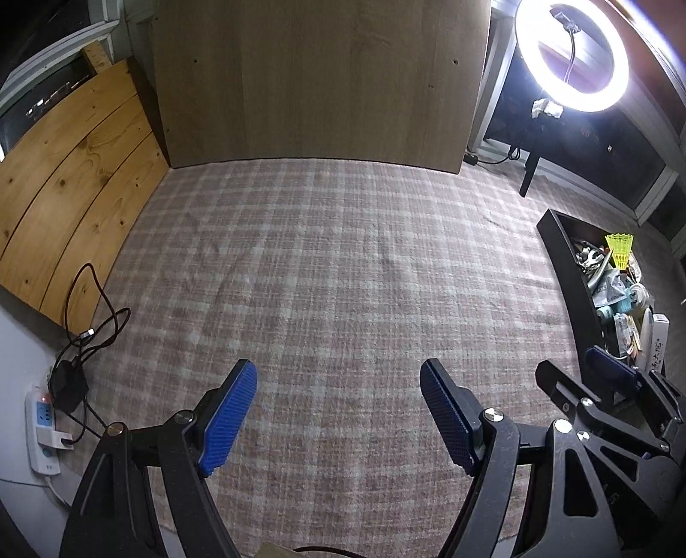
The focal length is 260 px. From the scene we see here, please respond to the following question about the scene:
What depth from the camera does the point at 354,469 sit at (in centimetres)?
21.2

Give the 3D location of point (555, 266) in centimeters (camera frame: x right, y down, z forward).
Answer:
(37.8, -4.1, 34.9)

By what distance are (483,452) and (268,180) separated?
0.45 m

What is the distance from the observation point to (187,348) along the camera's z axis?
10.43 inches

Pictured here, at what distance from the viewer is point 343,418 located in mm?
238

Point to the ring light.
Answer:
(573, 58)

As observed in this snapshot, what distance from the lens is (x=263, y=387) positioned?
0.819 ft

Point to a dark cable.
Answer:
(92, 309)

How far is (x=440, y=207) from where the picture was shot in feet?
1.30

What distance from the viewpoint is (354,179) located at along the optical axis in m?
0.42

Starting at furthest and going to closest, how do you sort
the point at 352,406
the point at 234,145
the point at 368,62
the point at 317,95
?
the point at 234,145
the point at 317,95
the point at 368,62
the point at 352,406

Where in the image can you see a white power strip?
(41, 425)

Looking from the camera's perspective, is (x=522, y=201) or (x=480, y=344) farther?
(x=522, y=201)

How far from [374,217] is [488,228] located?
19.7 cm

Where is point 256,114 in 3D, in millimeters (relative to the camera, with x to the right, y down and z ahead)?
(-148, -310, 377)

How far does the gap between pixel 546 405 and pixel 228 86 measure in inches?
26.84

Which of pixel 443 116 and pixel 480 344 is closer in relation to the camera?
pixel 480 344

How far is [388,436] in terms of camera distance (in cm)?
22.9

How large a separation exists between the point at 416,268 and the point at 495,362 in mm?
157

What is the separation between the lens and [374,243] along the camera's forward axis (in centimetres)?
34.8
